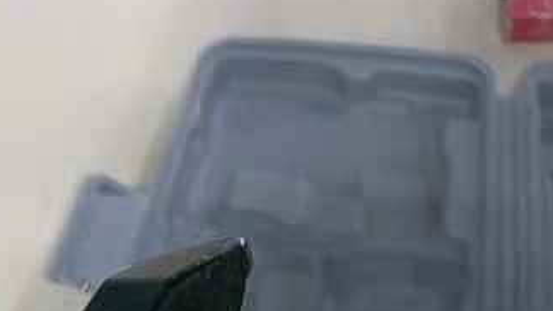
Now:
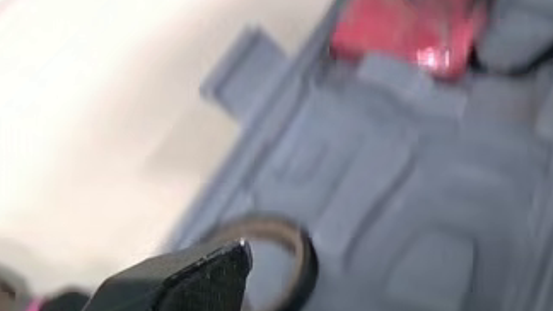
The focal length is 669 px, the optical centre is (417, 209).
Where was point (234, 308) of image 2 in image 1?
on the gripper
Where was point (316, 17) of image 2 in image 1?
[162, 129]
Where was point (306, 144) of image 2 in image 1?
hidden
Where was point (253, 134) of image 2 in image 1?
hidden
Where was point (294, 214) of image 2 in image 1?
out of view
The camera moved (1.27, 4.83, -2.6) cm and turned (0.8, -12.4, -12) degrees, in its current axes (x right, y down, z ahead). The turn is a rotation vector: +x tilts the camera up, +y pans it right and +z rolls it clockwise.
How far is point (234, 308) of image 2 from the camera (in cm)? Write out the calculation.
In image 1: it moves with the camera, so can't triangulate
Estimated depth ≈ 9.4 cm
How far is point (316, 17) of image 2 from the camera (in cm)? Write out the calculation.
In image 1: (162, 129)
Lens distortion: small
Corrected for the turn = (162, 129) rotated by (-0.8, 12.4, 12) degrees = (336, 109)
Disparity in y = 109 − 17 = 92 px
Pixels from centre = 109 − 209 = -100 px
Depth = (focal length × move down − pixels from centre × move ahead) / disparity = (669 × 4.83 − (-100) × (-2.6)) / 92 = (3231.27 − 260) / 92 = 2971.27 / 92 = 32.3 cm
